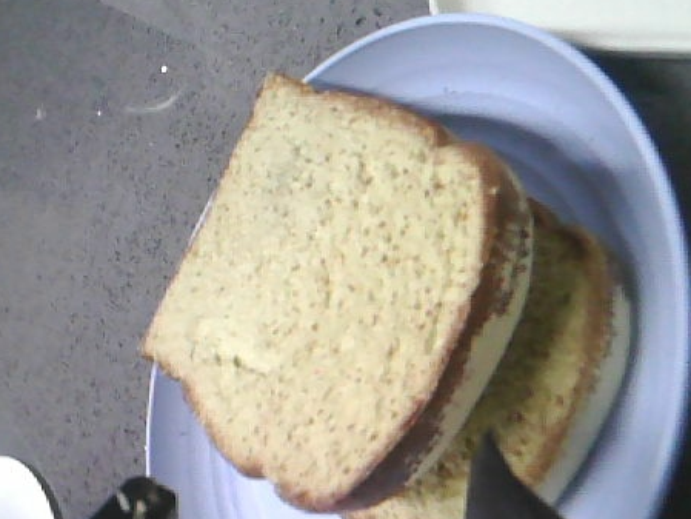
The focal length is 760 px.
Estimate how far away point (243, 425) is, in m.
0.214
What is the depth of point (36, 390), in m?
0.501
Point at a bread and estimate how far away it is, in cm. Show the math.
Location: (333, 322)
Opposite edges: (262, 475), (428, 121)
Size in pixels = sqrt((428 - 262)^2 + (475 - 121)^2) = 391 px
Real size: about 10.3 cm
Distance = focal length * real size / size in pixels = 760 * 10.3 / 391 = 20.0 cm
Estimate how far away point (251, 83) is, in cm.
37.5
